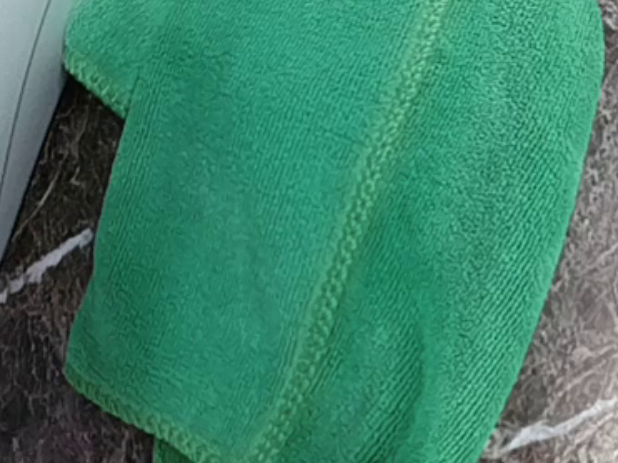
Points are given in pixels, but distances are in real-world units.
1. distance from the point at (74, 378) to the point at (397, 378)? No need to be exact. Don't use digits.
Nine centimetres.
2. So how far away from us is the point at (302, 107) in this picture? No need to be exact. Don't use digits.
Fourteen centimetres.
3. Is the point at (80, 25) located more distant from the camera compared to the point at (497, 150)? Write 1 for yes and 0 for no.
1
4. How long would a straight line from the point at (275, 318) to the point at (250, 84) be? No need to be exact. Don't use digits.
Six centimetres.
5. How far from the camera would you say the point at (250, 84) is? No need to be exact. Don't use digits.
Fourteen centimetres.
